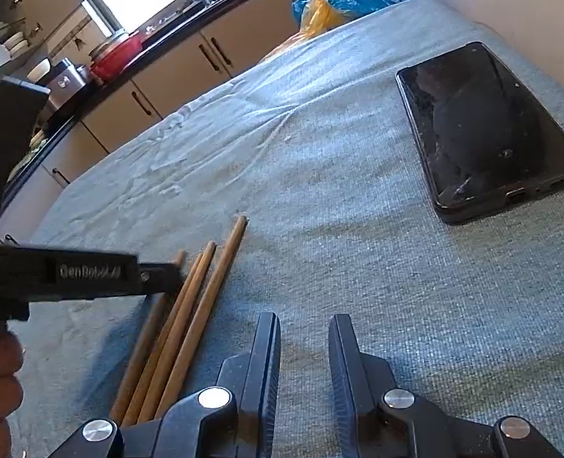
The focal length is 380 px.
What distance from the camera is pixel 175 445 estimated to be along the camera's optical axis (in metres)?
0.06

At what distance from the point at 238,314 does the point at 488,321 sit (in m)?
0.12

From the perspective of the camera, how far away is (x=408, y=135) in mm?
223

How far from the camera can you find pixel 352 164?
0.762ft

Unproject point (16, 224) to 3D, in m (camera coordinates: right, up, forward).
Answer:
(-0.944, 0.012, 1.115)

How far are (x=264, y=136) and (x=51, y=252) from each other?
227mm

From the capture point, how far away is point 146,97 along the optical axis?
1.50 metres

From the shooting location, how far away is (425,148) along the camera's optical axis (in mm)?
198

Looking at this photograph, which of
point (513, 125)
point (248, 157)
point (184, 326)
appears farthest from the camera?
point (248, 157)

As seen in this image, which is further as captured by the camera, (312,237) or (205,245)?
(205,245)

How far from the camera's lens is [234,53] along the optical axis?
1.36 metres

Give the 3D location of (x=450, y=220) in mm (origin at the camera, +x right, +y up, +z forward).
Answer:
(76, 4, 162)

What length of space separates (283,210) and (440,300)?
0.12 meters

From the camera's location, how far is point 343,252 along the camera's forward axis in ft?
0.61

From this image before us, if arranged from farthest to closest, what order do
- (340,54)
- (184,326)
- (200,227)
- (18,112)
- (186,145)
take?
(186,145)
(340,54)
(200,227)
(184,326)
(18,112)

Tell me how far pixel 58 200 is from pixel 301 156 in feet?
1.85

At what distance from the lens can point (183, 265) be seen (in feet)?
0.82

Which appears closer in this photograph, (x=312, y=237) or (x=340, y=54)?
(x=312, y=237)

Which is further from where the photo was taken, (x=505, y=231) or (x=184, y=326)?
(x=184, y=326)

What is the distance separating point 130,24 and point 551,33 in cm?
219.5

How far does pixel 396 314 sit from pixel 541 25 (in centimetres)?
39.9

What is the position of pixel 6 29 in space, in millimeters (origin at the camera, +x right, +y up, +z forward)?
(-1604, 1135, 1538)

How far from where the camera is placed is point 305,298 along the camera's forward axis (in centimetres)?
17.8
